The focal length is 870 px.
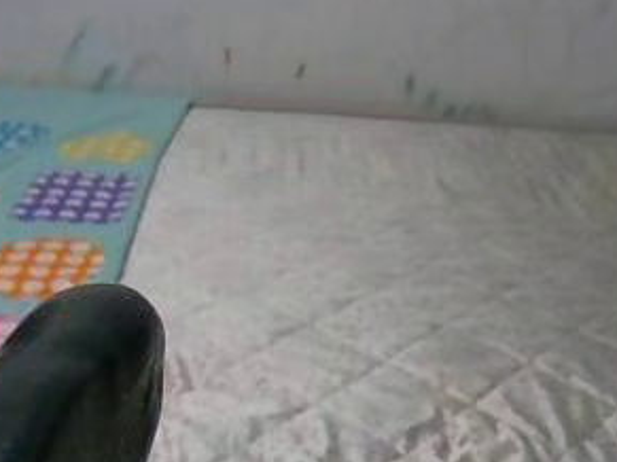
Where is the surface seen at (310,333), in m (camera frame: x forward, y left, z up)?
(0.842, -0.003, -0.102)

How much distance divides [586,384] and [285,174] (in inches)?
21.48

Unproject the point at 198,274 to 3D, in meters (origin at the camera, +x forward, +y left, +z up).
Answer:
(0.935, 0.117, -0.048)

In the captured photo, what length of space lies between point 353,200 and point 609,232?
13.17 inches

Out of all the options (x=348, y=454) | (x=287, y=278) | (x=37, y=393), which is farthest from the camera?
(x=287, y=278)

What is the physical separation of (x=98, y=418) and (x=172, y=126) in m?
1.261

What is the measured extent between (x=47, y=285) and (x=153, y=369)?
2.732ft

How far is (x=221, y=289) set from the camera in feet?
2.984

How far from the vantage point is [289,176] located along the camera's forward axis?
3.900 feet

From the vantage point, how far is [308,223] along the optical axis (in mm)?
1062

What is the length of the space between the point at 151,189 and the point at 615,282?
582mm

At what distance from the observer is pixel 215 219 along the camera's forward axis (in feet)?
3.453

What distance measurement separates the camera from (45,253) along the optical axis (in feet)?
3.125

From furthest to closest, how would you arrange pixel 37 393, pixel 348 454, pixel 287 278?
pixel 287 278 → pixel 348 454 → pixel 37 393

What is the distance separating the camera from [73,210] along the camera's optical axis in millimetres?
1044

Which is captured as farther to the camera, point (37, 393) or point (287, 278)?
point (287, 278)

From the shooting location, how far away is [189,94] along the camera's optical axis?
1445 mm

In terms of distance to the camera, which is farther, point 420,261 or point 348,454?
point 420,261

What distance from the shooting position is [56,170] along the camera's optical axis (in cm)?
113.6

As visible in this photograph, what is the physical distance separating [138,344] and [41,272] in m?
0.861

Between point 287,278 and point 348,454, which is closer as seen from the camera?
point 348,454

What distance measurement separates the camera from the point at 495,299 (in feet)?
3.007

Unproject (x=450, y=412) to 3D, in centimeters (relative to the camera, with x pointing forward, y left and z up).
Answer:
(73.6, -12.4, -15.9)
